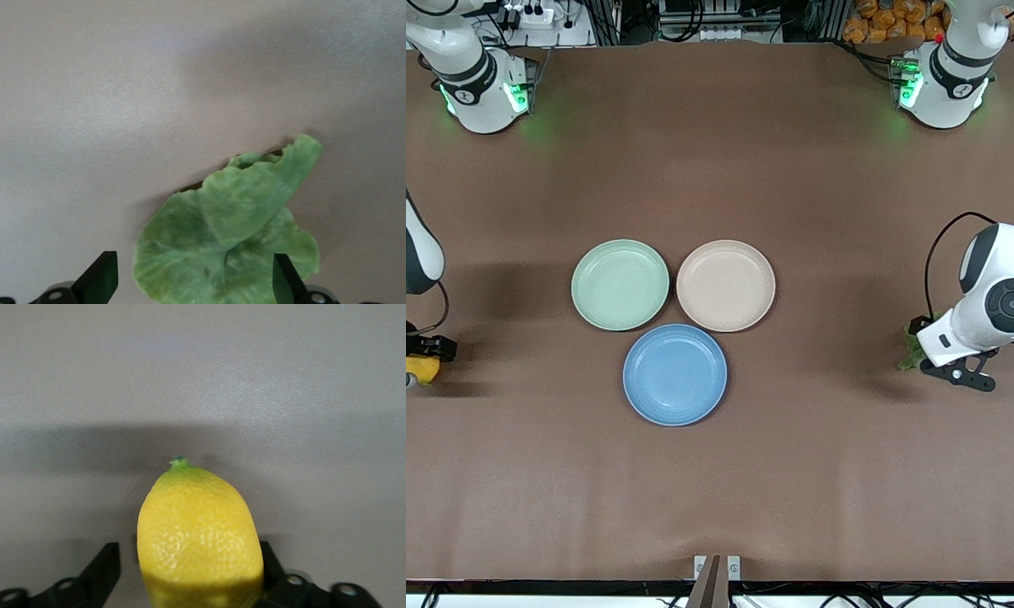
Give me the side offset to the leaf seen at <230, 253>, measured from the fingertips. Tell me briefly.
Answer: Best guess: 2.2 centimeters right.
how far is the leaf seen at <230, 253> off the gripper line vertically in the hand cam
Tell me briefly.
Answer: Estimate: 0.6 centimeters up.
